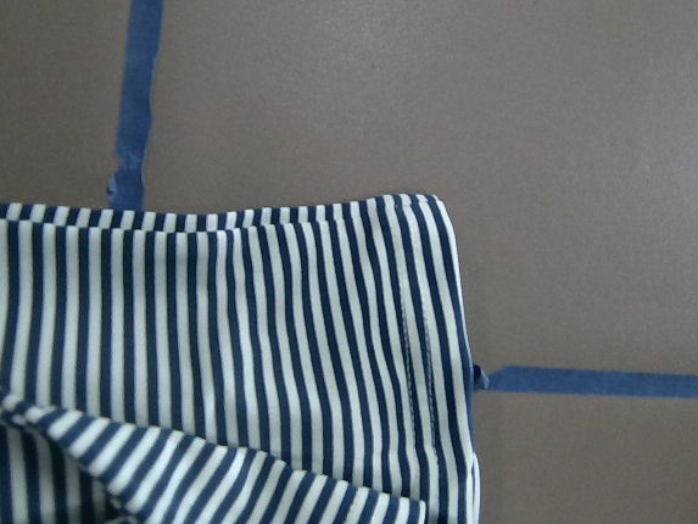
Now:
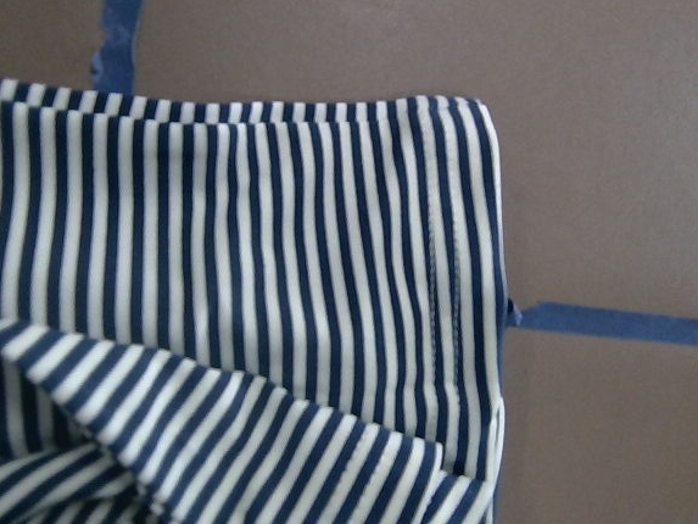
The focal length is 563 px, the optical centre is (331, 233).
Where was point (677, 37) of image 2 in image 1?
[601, 130]
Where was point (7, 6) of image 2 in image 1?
[37, 143]
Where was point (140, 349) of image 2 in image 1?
[158, 430]
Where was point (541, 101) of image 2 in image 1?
[490, 192]
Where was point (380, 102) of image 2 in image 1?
[353, 203]
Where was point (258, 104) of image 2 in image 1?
[250, 211]
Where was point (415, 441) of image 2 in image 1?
[401, 501]
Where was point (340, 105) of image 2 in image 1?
[319, 207]
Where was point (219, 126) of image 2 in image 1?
[218, 232]
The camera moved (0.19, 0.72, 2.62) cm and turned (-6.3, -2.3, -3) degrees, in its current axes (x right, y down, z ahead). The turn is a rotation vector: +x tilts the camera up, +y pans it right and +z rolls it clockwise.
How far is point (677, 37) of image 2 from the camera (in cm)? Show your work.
In image 1: (601, 130)
Lens distortion: small
With the camera's turn undone = (601, 130) rotated by (6.3, 2.3, 3) degrees = (644, 77)
Disparity in y = 77 - 37 = 40 px
Pixels from centre = 77 - 233 = -156 px
Depth = (focal length * move down - pixels from centre * move ahead) / disparity = (563 * 0.72 - (-156) * 2.62) / 40 = (405.36 - (-408.72)) / 40 = 814.08 / 40 = 20.4 cm
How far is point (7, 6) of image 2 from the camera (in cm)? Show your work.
In image 1: (37, 143)
Lens distortion: small
With the camera's turn undone = (37, 143) rotated by (6.3, 2.3, 3) degrees = (65, 66)
Disparity in y = 66 - 6 = 60 px
Pixels from centre = 66 - 233 = -167 px
Depth = (focal length * move down - pixels from centre * move ahead) / disparity = (563 * 0.72 - (-167) * 2.62) / 60 = (405.36 - (-437.54)) / 60 = 842.9 / 60 = 14.0 cm
